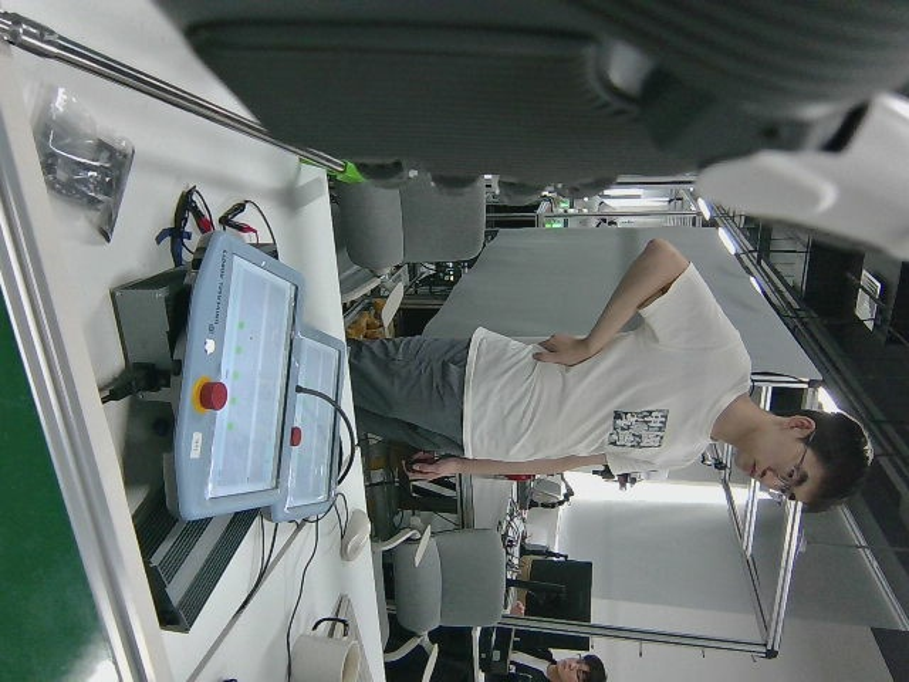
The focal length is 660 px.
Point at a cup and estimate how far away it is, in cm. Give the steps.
Pixel: (320, 659)
Opposite edges: (293, 650), (360, 650)
Size in pixels = 360 - 293 = 67 px
Real size ≈ 10.5 cm
Depth = focal length · real size / size in pixels = 660 · 10.5 / 67 = 103.4 cm
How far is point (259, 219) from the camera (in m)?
0.925
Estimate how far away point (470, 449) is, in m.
1.488
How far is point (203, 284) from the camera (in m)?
0.654
